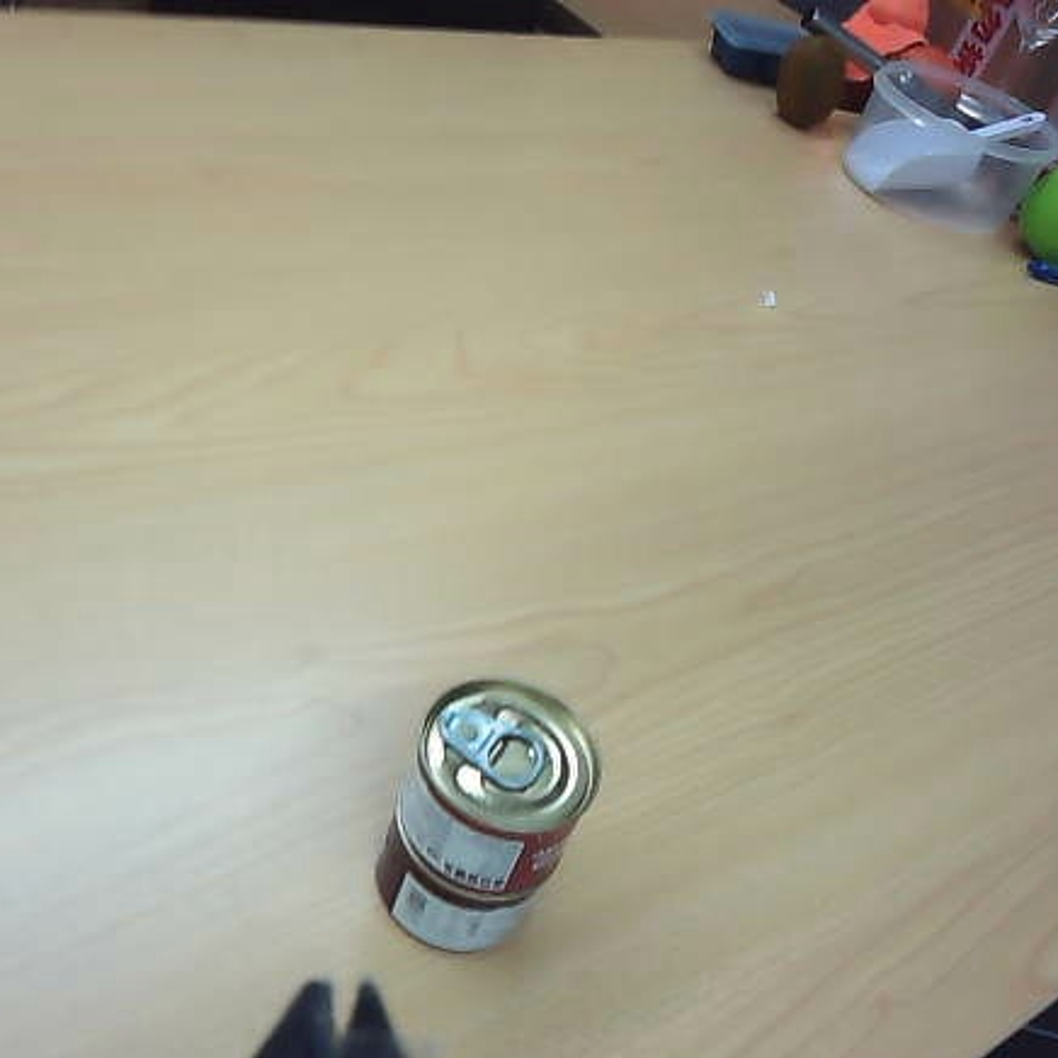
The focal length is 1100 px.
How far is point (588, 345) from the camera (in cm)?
65.5
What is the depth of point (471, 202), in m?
0.750
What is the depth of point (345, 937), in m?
0.352
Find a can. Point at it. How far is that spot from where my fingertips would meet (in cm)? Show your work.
Where the fingertips would meet: at (340, 1026), depth ≈ 9.5 cm
Can: at (493, 799), depth ≈ 31.9 cm
Forward = object depth − fingertip depth = 31.9 − 9.5 = 22.4 cm
Right of the fingertips ≈ 2.3 cm
Down from the fingertips ≈ 2.4 cm
Straight-line distance = √(forward² + right² + down²) = √(22.4² + 2.3² + 2.4²) = 22.6 cm
